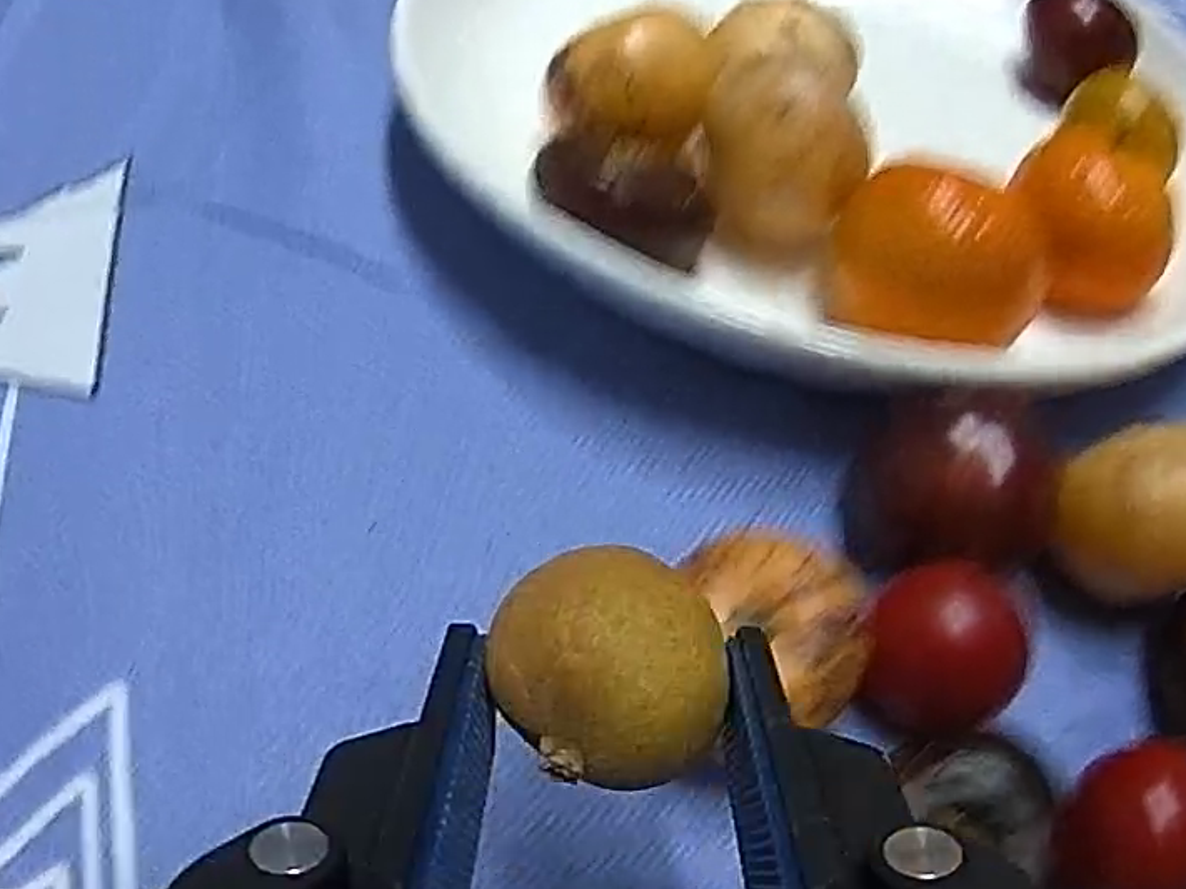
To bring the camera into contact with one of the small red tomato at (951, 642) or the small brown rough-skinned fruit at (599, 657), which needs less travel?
the small brown rough-skinned fruit
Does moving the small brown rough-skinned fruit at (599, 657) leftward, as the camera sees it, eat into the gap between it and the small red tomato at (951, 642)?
no
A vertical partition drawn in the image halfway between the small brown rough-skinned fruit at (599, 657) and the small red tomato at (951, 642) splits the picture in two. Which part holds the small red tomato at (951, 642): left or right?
right
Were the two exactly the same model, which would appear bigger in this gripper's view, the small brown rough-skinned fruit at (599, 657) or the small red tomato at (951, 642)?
the small brown rough-skinned fruit
